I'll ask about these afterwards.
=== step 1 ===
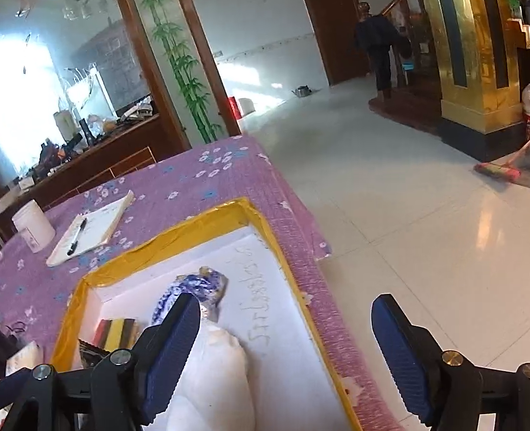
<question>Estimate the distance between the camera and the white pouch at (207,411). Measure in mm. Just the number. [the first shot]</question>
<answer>145</answer>
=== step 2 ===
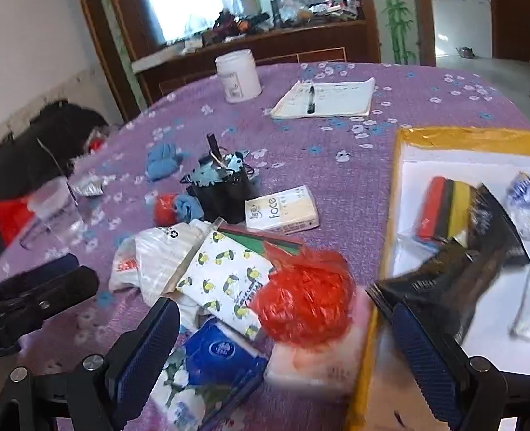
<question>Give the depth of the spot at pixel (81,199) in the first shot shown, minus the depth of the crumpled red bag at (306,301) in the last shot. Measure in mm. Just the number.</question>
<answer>551</answer>
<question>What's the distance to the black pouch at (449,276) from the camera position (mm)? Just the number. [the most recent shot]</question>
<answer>144</answer>
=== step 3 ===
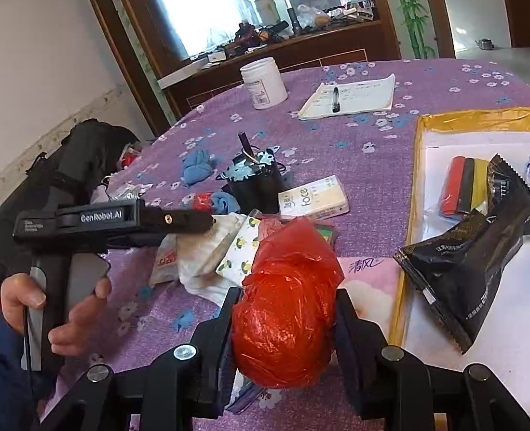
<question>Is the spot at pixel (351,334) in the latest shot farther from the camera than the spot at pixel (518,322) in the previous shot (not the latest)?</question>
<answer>Nope</answer>
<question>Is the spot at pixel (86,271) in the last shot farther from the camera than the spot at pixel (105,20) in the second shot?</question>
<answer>Nope</answer>
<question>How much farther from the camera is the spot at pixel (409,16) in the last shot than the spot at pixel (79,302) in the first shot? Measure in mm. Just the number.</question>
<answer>727</answer>
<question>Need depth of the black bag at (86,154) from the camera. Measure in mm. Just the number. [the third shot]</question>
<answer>205</answer>
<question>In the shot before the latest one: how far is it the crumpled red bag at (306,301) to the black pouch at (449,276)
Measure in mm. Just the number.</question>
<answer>84</answer>
